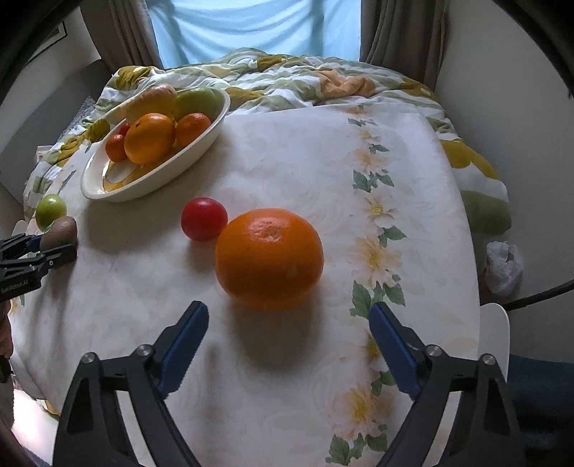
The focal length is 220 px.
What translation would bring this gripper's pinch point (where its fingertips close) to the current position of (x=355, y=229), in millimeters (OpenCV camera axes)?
(47, -48, 22)

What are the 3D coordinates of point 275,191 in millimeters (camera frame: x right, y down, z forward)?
(-10, -43, 171)

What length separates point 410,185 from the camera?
0.17 m

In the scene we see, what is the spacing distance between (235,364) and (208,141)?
182mm

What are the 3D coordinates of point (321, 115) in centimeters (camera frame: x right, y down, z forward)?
(4.1, -15.6, 22.8)

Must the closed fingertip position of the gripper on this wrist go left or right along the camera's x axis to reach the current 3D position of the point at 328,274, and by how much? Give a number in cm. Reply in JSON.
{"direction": "right", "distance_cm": 2.5}

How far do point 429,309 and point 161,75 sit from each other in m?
1.07

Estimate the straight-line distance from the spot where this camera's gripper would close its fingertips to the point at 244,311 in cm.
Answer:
2.8

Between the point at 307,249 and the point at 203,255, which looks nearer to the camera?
the point at 307,249

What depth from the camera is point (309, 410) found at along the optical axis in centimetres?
10.0

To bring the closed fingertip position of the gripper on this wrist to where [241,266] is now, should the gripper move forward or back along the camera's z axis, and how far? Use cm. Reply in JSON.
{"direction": "back", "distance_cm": 2.7}

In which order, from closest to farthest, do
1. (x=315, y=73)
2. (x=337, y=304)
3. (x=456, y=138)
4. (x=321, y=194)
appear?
(x=337, y=304), (x=321, y=194), (x=456, y=138), (x=315, y=73)

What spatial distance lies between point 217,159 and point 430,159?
20.9 centimetres

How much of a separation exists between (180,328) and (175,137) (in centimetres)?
18.2

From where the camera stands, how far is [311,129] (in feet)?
0.69

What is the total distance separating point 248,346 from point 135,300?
3.73 inches

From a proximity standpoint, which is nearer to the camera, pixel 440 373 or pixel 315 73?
pixel 440 373

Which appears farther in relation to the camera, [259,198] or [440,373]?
[259,198]

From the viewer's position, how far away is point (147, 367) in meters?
0.06

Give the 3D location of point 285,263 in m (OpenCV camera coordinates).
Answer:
(-0.001, 0.008, 0.100)

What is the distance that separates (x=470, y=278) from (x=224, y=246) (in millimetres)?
164

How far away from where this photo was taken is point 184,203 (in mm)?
171

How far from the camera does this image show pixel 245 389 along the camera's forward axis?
0.11 m

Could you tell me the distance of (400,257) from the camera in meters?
0.14

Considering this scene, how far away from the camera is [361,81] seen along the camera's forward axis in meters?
0.58

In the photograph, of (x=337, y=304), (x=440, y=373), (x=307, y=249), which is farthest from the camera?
(x=337, y=304)

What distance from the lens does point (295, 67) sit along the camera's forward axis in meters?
0.69
